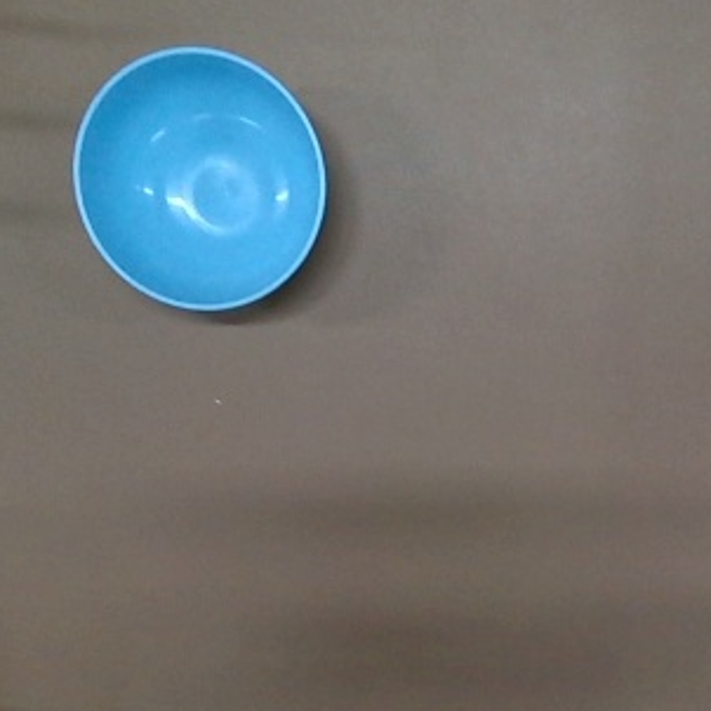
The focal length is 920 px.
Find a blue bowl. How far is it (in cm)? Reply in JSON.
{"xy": [198, 151], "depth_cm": 52.3}
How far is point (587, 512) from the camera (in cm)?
58.2
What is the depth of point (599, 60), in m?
0.524
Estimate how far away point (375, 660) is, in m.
0.603
